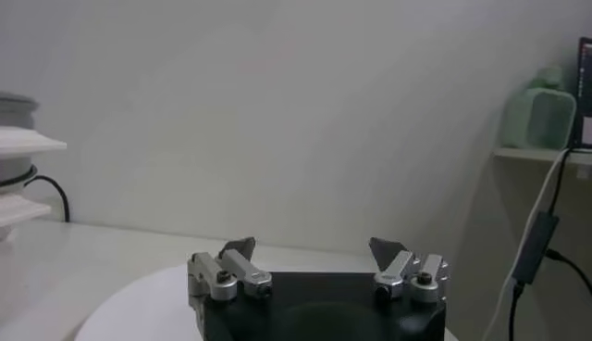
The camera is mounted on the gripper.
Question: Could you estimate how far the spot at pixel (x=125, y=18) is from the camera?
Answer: ~0.533 m.

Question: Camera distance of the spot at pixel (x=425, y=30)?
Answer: ~0.593 m.

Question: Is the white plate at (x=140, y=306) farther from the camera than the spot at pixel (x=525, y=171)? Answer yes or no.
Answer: No.

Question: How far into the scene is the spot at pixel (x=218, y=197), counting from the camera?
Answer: ~0.597 m.

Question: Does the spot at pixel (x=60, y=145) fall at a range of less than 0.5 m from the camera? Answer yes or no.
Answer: Yes.

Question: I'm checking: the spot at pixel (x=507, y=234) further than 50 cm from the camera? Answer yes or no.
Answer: Yes.

